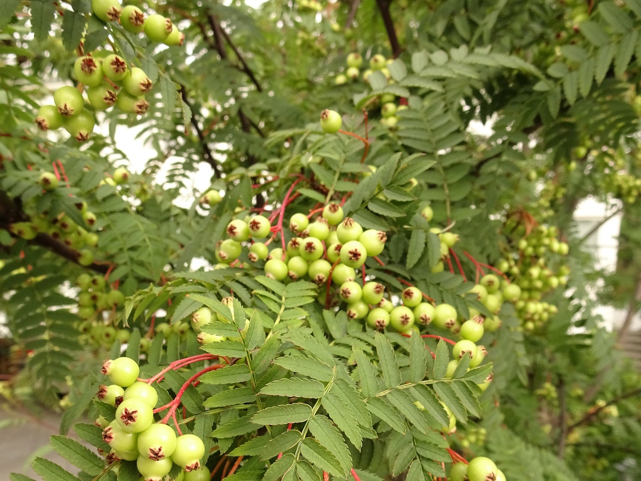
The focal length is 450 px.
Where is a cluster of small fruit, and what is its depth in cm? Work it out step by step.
Pixel: (533, 269)
Endpoints: (531, 224), (536, 325)
Size in pixels = √((536 - 531)² + (325 - 224)²) = 101 px
Real size ≈ 6.4 cm
Depth = focal length × real size / size in pixels = 450 × 6.4 / 101 = 28.5 cm
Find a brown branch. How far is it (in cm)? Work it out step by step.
Pixel: (201, 136)
Endpoints: (180, 84), (218, 178)
Size in pixels = √((218 - 180)² + (178 - 84)²) = 101 px
Real size ≈ 7.1 cm
Depth = focal length × real size / size in pixels = 450 × 7.1 / 101 = 31.6 cm
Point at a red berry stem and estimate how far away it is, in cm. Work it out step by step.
Pixel: (179, 366)
Endpoints: (136, 380), (217, 356)
Size in pixels = √((217 - 136)² + (380 - 356)²) = 84 px
Real size ≈ 2.4 cm
Depth = focal length × real size / size in pixels = 450 × 2.4 / 84 = 12.9 cm
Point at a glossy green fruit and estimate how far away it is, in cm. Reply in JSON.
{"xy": [157, 442], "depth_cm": 10.9}
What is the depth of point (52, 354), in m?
0.21
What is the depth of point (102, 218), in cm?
22.0
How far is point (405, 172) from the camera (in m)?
0.16
